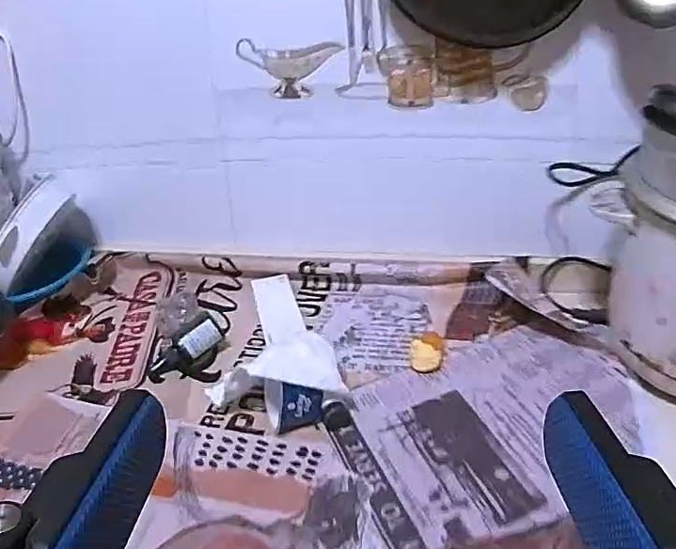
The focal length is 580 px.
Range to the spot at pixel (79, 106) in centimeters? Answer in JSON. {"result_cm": 73.8}
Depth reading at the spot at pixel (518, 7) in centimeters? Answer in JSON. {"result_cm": 52.7}
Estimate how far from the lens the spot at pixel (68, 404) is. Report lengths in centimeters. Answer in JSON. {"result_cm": 58.6}
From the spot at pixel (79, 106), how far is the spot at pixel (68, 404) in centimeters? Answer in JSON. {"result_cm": 41.8}
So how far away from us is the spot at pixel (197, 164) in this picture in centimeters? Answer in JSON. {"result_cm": 74.9}
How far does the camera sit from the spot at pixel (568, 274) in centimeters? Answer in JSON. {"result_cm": 69.6}
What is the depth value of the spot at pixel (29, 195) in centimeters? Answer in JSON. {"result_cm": 67.9}
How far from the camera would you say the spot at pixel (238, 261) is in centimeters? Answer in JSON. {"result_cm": 79.0}
